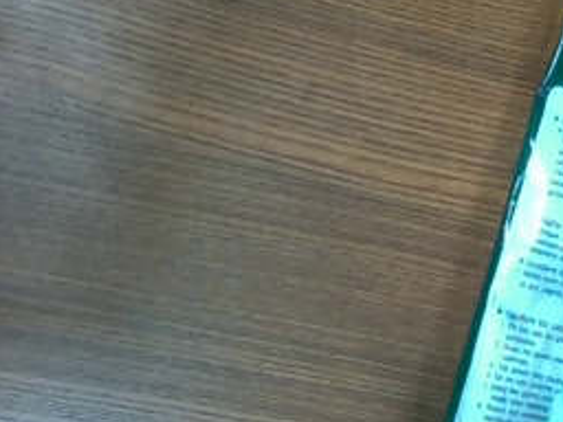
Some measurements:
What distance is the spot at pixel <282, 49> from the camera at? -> It's 24.9 centimeters away.
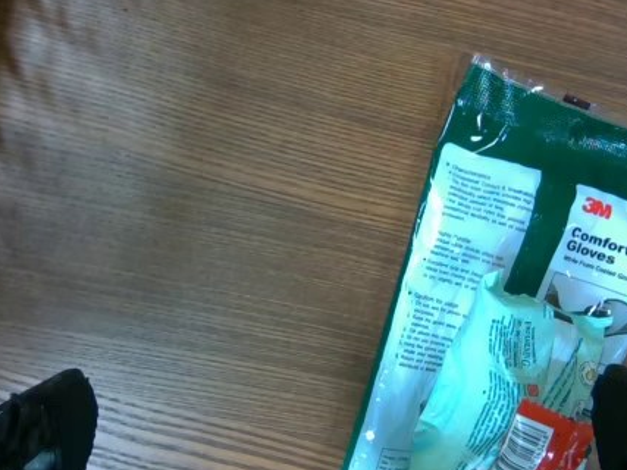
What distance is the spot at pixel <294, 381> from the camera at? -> It's 25.3 centimeters away.
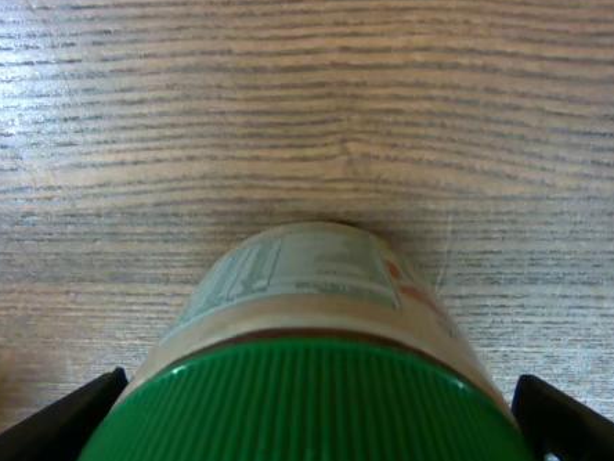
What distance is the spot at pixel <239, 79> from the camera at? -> It's 10.7 centimeters away.
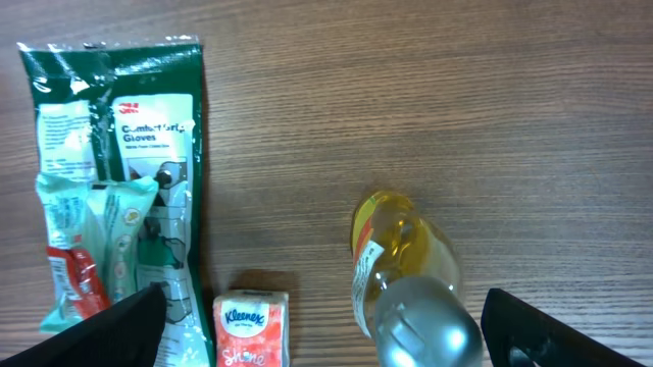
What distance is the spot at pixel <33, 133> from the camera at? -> It's 27.4 centimeters away.
